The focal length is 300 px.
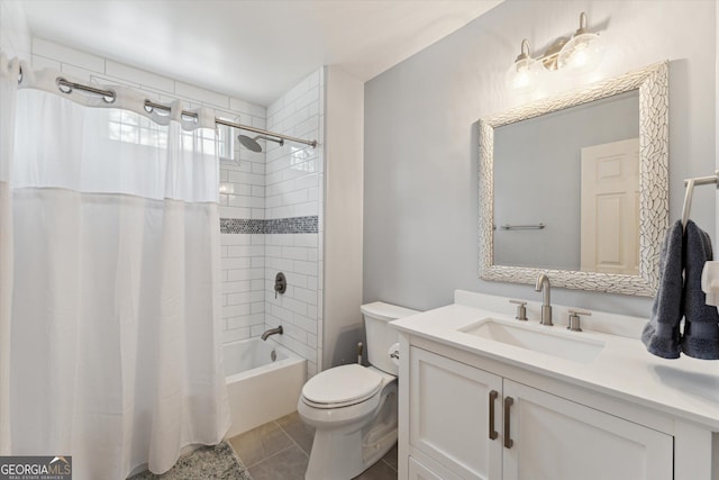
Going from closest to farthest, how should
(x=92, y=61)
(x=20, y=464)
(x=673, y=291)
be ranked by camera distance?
1. (x=673, y=291)
2. (x=20, y=464)
3. (x=92, y=61)

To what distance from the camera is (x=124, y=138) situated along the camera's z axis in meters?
1.43

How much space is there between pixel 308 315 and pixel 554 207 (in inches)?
64.8

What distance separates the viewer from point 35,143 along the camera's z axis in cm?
120

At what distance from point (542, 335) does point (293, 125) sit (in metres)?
2.14

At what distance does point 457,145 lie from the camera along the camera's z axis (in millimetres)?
1646

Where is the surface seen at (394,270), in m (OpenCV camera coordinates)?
(0.24, 0.20, 1.99)

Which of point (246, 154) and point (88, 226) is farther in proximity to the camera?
point (246, 154)

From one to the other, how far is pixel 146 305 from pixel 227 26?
62.1 inches

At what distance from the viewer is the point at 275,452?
1709 mm

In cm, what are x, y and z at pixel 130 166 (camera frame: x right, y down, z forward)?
(-112, -36, 145)

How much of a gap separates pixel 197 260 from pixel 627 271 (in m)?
2.00

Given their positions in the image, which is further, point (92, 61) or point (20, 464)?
point (92, 61)

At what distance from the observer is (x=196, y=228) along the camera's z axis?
1.65 metres

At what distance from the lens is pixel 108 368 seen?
54.4 inches

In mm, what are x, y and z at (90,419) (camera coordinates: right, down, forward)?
(-1235, 825, 1358)

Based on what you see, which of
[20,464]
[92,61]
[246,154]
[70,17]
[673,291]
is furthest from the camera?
[246,154]

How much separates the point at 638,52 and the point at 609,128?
0.27m

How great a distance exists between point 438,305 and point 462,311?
28 cm

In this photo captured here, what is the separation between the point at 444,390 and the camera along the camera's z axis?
1110mm

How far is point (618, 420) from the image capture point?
2.44ft

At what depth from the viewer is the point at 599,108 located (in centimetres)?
119

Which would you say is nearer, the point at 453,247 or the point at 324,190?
the point at 453,247
